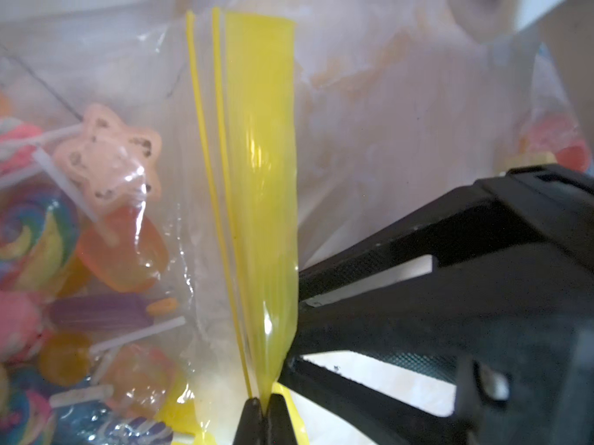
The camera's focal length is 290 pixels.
Prompt: vertical offset of the yellow strip at pixel column 191, row 38 from the tool axis in the tool frame (cm)? Positive means up.
Response: 10.2

Prompt: How far apart sideways are the gripper tips and the yellow strip at pixel column 191, row 38, and in what direction (cm)? Positive means right.
Response: -2.0

Prompt: After going 6 centimetres forward, am I still short of the yellow strip at pixel column 191, row 38?
Response: No

